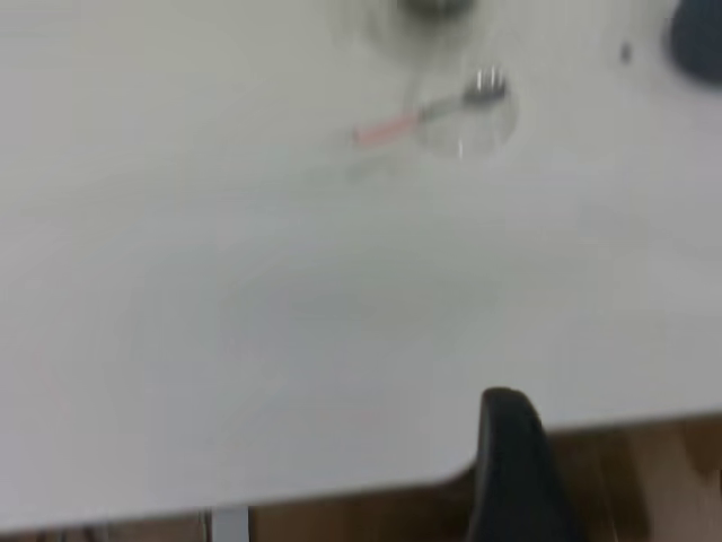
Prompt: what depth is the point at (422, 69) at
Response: It's about 57.2 centimeters away.

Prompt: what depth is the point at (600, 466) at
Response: It's about 123.9 centimeters away.

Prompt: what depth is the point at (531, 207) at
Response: It's about 52.4 centimeters away.

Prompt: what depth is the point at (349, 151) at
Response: It's about 54.3 centimeters away.

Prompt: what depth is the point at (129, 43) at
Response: It's about 58.1 centimeters away.

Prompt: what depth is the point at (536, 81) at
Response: It's about 56.8 centimeters away.

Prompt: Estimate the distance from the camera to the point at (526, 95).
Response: 56.3 centimeters, roughly.

